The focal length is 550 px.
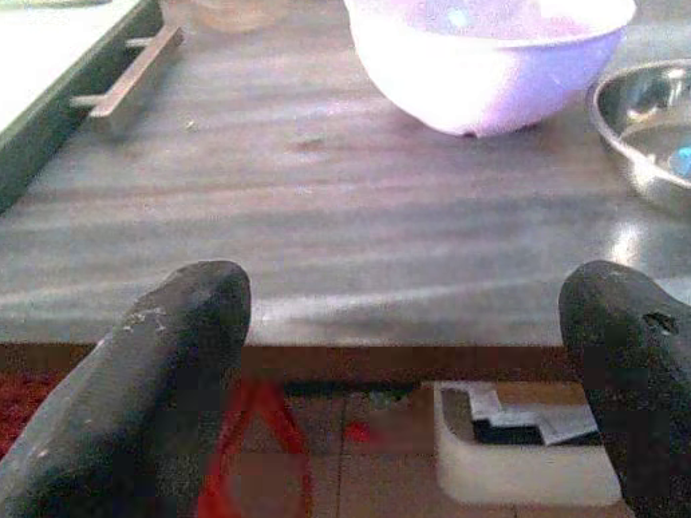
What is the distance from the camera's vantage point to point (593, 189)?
221mm

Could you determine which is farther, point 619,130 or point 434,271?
point 619,130

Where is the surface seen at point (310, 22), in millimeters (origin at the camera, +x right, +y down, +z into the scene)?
(-25, -168, 385)

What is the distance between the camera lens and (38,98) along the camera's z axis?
0.254 m

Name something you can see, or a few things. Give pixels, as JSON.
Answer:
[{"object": "lilac bowl", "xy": [486, 32]}]

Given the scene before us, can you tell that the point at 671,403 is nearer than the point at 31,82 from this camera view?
Yes

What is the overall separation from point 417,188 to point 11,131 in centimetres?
17.0

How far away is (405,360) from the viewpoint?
6.98 inches

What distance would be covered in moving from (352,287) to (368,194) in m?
0.054

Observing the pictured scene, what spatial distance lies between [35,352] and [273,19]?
29.5 centimetres

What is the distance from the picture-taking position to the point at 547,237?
0.200 metres

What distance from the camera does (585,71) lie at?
211 millimetres

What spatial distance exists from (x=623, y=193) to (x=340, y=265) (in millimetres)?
123

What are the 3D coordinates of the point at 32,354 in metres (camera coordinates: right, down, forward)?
(-0.104, 0.032, 0.184)

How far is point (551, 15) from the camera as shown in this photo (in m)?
0.286

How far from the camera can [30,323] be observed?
0.187 meters

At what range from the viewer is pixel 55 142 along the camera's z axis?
0.819ft

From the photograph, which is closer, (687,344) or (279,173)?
(687,344)
